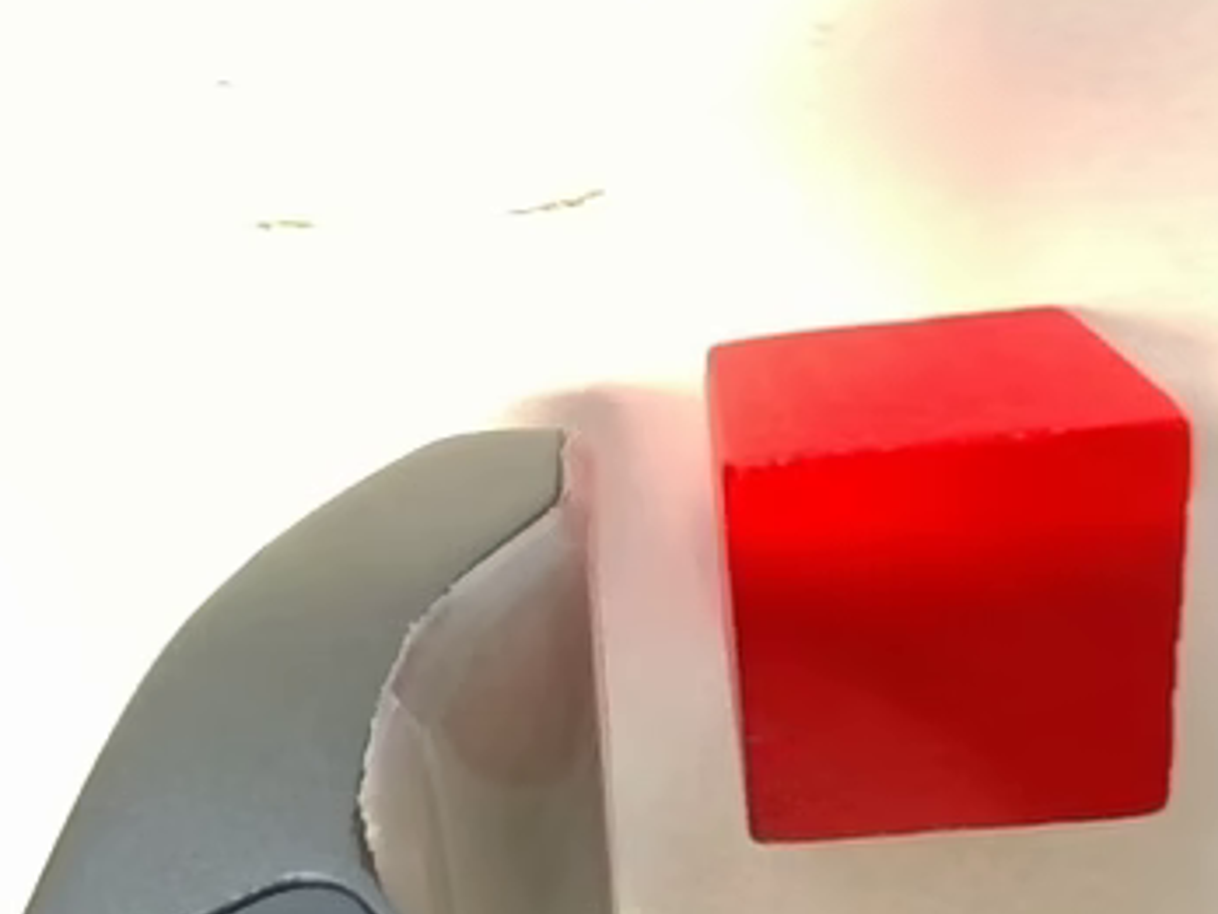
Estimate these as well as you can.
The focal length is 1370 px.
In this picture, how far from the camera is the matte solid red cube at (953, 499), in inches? Its depth is about 4.6 inches.
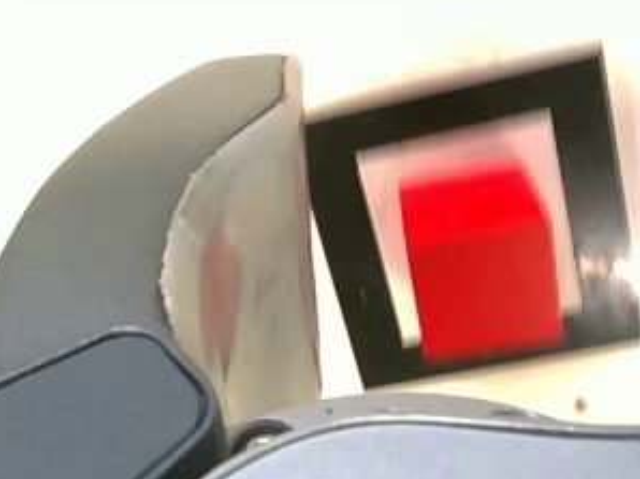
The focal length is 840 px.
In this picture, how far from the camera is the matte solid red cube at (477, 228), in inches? Its depth is about 9.5 inches.
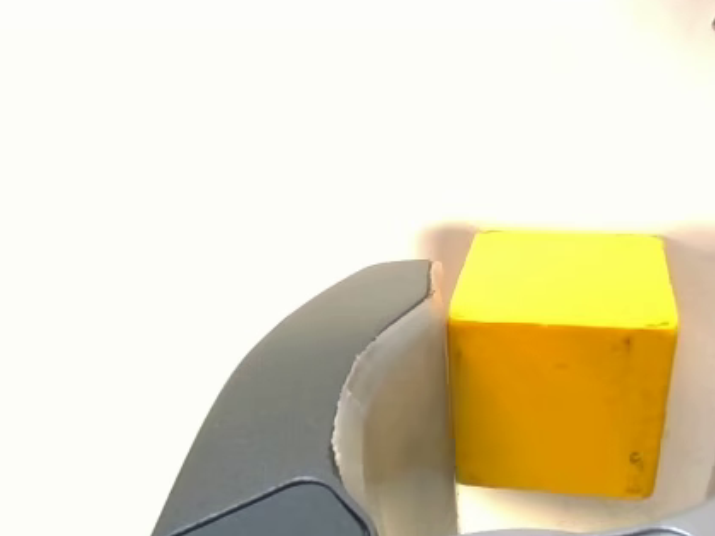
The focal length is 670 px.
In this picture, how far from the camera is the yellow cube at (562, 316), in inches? Its depth is about 4.4 inches.
